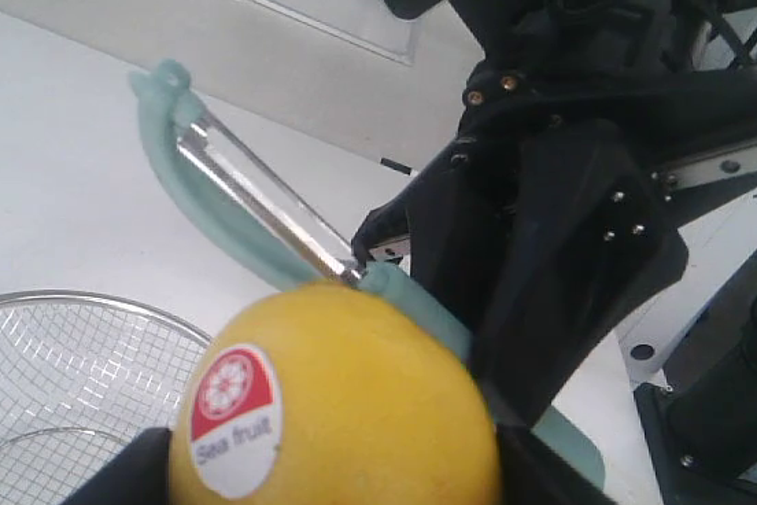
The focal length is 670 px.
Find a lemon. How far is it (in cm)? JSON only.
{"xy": [343, 476], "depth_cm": 9.3}
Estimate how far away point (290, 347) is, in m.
0.10
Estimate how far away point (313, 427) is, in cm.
9.5
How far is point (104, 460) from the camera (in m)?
0.36
